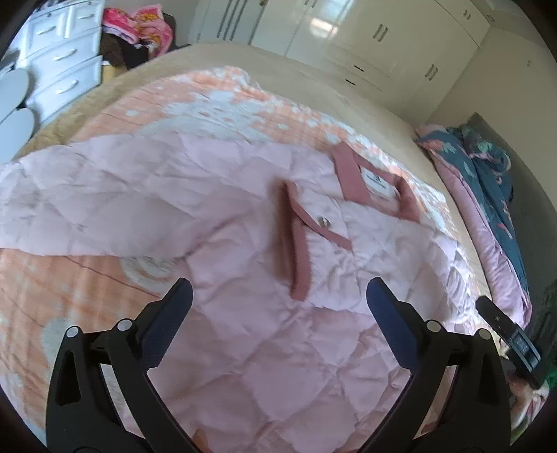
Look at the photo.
<question>How far is pixel (218, 210) from me, looking through this camera?</question>
<answer>About 207 mm.</answer>
<question>Which is nearer to the camera, would you say: pixel (256, 158) or pixel (245, 383)?</question>
<answer>Pixel (245, 383).</answer>
<question>Estimate the distance between the camera and pixel (308, 173).</question>
<answer>About 316 mm.</answer>
<question>Pixel (361, 73) or pixel (308, 287), which one's closer?</question>
<answer>Pixel (308, 287).</answer>
